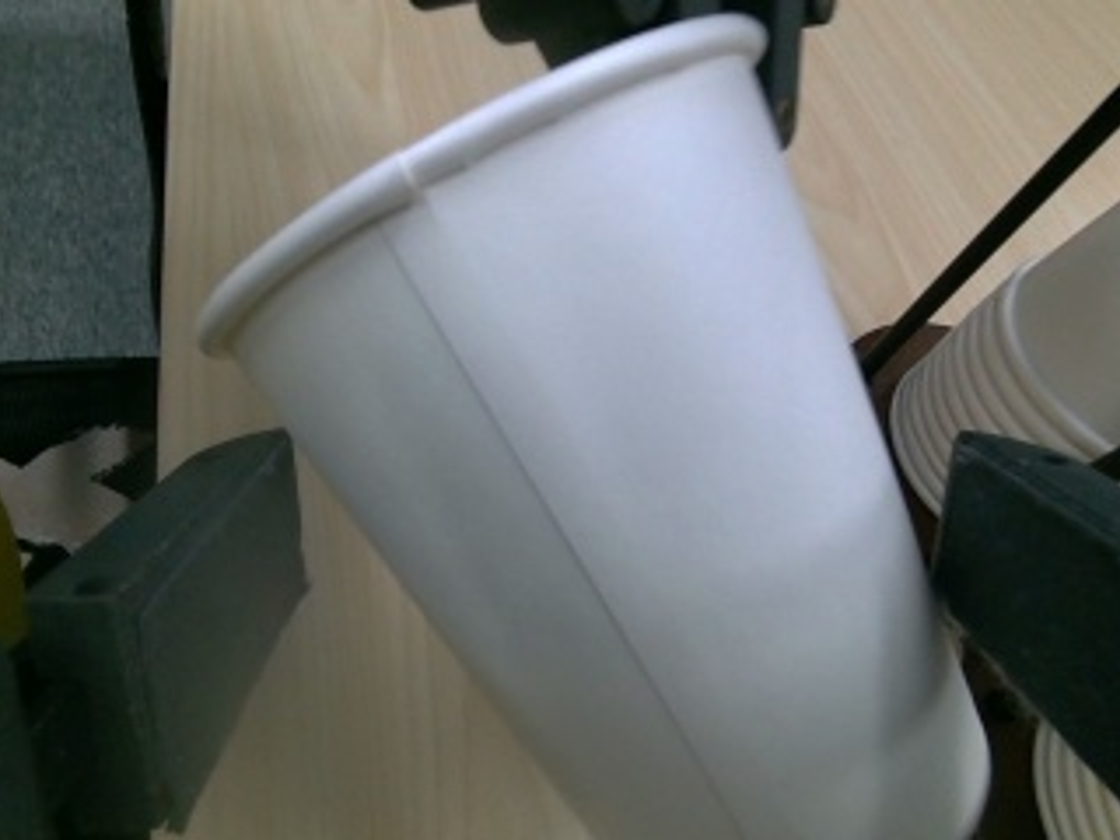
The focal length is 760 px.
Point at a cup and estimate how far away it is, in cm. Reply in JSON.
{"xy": [530, 330], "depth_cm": 6.8}
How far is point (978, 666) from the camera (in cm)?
20.0
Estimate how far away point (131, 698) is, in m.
0.06
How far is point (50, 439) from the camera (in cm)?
30.2
